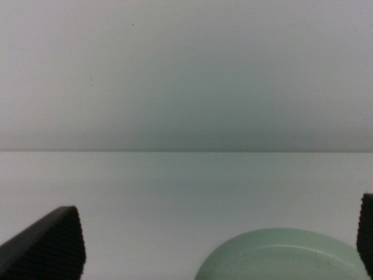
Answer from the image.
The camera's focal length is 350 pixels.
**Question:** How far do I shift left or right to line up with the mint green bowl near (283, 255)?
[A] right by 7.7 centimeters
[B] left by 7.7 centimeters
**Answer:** [A]

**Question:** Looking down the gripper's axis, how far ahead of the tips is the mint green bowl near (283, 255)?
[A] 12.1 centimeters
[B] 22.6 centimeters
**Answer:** [B]

